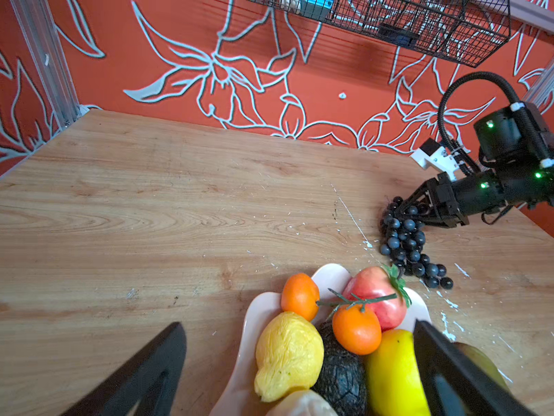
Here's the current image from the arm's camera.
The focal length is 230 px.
Can you tell how far pixel x=45, y=180 is from the camera?

~38.9 centimetres

So how far is pixel x=493, y=127 from pixel x=246, y=170?

~42.1 centimetres

Next, the distance between pixel x=45, y=180 and pixel x=156, y=158.

~15.6 centimetres

Please tell me the depth of pixel x=529, y=296 as seen from the camera.

~37.4 centimetres

